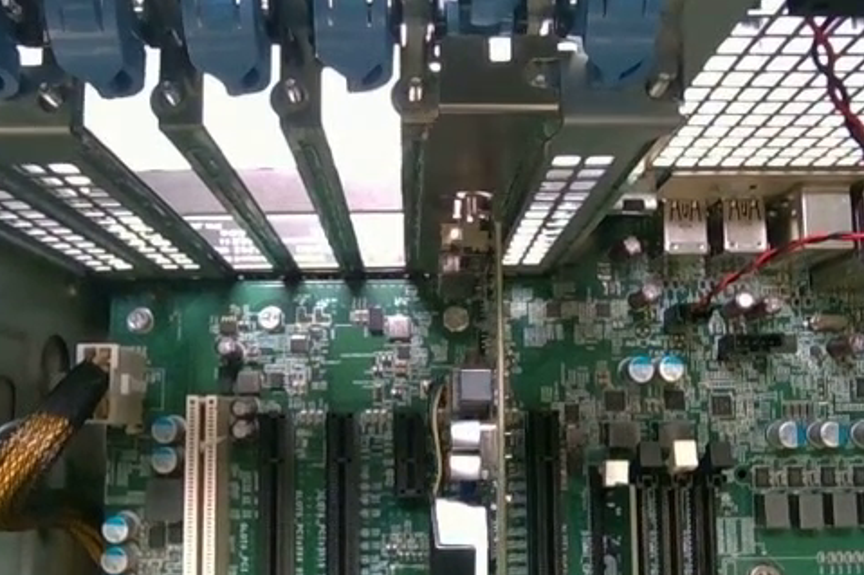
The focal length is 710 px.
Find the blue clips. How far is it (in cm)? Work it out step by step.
Location: (222, 8)
Edges: (184, 24), (262, 11)
Size in the image = sqrt((262 - 184)**2 + (24 - 11)**2) = 79 px
Real size ~ 1.2 cm
Distance from the camera = focal length * real size / size in the image = 710 * 1.2 / 79 = 10.8 cm
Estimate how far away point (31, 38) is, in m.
0.115
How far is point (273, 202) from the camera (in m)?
0.164
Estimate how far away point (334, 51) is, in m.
0.110
